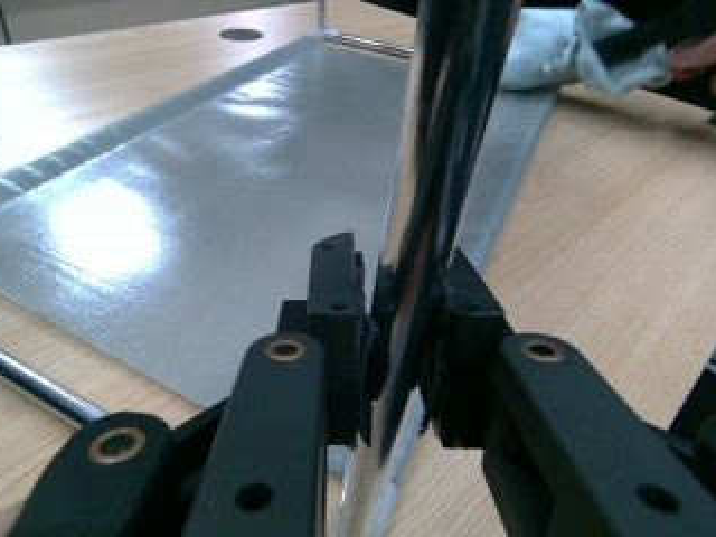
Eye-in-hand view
**Question:** Is the point at (25, 468) set back farther from the camera than the point at (323, 202)?
**Answer:** No.

**Question:** So how far away from us is the point at (177, 491) in this picture?
**Answer:** 6.1cm.

**Question:** Let me know the depth of the point at (1, 74).
**Answer:** 40.0cm.

**Question:** What's the depth to the point at (19, 437)?
**Answer:** 16.4cm.

**Question:** Does the point at (186, 412) sit beyond the 10cm mark from the camera?
**Answer:** Yes.

**Question:** Along the viewing direction, how far away is the point at (544, 236)?
**Answer:** 29.0cm.

